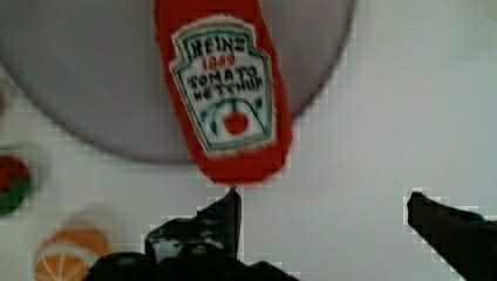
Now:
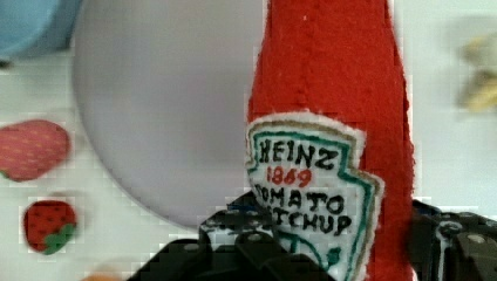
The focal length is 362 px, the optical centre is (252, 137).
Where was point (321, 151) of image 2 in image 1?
moved
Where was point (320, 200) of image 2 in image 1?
moved
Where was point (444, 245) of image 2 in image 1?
on the gripper
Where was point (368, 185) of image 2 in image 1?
moved
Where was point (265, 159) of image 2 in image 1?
moved
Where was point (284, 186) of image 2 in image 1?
moved
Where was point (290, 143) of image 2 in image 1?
moved
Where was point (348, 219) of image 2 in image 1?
moved
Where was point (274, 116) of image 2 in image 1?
moved
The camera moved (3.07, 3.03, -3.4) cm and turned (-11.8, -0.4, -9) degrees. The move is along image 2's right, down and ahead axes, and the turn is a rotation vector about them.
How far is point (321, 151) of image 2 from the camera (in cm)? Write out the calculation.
In image 1: it moved, so can't triangulate
Estimated depth ≈ 11.3 cm
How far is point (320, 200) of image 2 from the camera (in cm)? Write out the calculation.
In image 1: it moved, so can't triangulate
Estimated depth ≈ 11.8 cm
